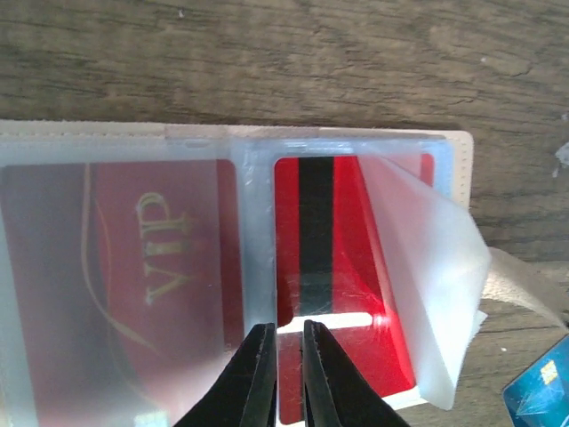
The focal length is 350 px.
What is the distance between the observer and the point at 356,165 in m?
0.106

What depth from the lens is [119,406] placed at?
0.328 ft

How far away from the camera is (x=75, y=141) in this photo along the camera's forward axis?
0.285 feet

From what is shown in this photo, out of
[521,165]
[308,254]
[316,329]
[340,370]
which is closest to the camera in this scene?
[340,370]

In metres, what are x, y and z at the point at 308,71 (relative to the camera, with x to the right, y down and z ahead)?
(0.006, -0.043, 0.103)

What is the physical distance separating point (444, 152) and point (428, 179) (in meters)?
0.011

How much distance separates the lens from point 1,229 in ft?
0.280

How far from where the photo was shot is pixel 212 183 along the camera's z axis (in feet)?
0.320

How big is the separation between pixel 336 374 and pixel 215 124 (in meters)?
0.070

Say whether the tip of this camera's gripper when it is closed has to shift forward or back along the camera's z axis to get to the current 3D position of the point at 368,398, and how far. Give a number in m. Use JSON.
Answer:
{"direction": "back", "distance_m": 0.038}

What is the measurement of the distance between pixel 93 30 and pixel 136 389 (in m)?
0.097

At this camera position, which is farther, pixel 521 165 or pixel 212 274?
pixel 521 165

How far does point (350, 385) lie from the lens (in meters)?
0.060

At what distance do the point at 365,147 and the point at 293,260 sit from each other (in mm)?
41

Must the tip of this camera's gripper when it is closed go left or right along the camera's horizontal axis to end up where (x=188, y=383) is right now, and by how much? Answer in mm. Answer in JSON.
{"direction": "left", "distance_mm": 30}

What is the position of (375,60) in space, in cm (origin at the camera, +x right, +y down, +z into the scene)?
(2.7, -4.9, 10.9)

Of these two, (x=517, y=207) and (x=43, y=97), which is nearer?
(x=43, y=97)

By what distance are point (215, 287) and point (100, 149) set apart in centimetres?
4.8

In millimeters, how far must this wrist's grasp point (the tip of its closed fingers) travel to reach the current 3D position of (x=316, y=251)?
28

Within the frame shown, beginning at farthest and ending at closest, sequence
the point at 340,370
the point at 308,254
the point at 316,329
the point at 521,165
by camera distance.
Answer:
the point at 521,165, the point at 308,254, the point at 316,329, the point at 340,370

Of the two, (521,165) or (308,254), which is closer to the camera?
(308,254)

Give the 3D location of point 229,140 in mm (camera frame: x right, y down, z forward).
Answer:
(-16, -21, 98)

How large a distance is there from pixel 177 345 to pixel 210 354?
0.010 meters

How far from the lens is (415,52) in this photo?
4.43 inches

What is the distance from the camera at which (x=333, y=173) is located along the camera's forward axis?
0.341 ft

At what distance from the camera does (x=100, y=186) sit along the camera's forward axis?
0.296 ft

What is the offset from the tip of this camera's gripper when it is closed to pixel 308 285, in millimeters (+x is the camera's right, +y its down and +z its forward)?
(6, -14, 13)
